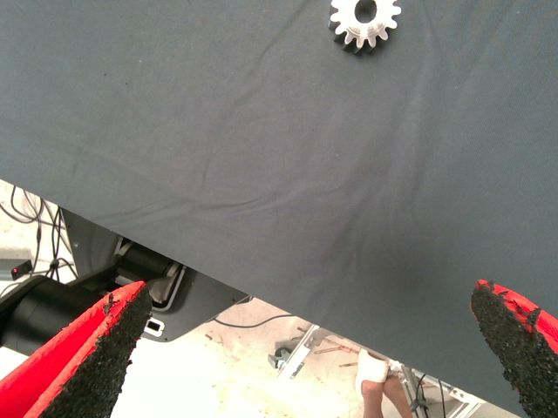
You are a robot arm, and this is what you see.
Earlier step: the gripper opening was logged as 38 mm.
Compute the depth of the larger gear @ (x=366, y=26) in camera coordinates. 252 millimeters.
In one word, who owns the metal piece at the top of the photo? Unknown
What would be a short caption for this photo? Lone metal gear on dark cloth
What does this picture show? A gripper with red and black fingers is over a dark cloth-covered surface with a small metal gear on it, while cables, equipment and part of a person's legs are visible on the floor below.
Depth estimate for the dark mat @ (x=262, y=157), please. 306 millimeters.
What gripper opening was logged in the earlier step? 38 mm
camera to the spot at (x=449, y=32) distance pls 273 millimeters.
Checking: how far is the dark mat @ (x=262, y=157) from the larger gear @ (x=366, y=26)? 135 millimeters.
